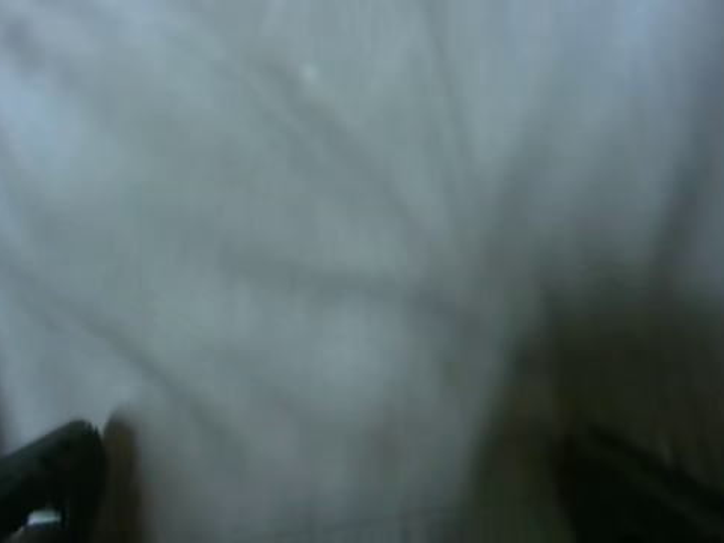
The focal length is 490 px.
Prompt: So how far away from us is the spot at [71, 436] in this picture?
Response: ~82 millimetres.

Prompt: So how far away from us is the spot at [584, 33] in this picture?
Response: ~104 millimetres.

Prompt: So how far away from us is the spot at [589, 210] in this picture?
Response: ~96 millimetres.

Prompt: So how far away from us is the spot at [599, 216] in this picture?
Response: ~95 millimetres.

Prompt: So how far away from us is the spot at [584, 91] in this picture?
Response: ~101 millimetres.

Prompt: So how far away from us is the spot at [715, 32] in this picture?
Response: ~99 millimetres.

